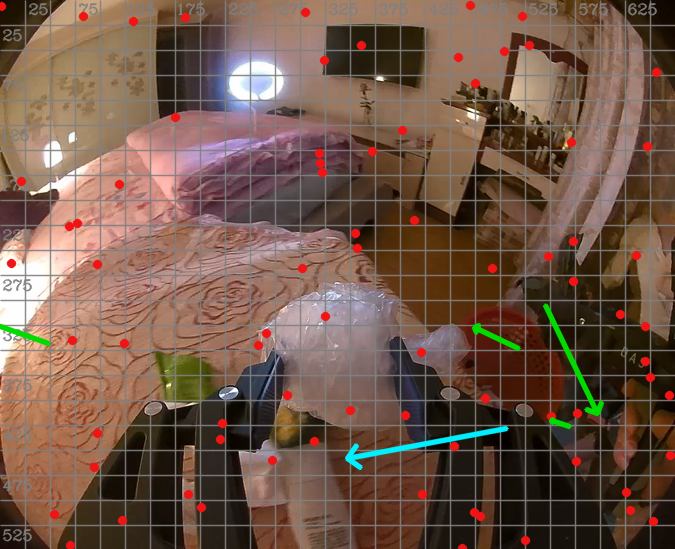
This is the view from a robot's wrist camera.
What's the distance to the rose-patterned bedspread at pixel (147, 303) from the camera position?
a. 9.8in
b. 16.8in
a
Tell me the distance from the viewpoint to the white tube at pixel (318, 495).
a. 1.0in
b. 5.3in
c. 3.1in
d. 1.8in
b
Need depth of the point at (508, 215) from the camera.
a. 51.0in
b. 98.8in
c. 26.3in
a
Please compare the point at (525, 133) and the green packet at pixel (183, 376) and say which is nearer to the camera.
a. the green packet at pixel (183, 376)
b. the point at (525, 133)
a
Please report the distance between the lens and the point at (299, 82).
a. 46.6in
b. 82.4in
b
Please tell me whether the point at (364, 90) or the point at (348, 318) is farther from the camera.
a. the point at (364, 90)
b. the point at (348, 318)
a
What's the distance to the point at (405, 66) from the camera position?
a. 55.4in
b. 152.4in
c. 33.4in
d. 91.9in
a
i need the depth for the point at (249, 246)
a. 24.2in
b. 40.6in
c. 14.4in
c
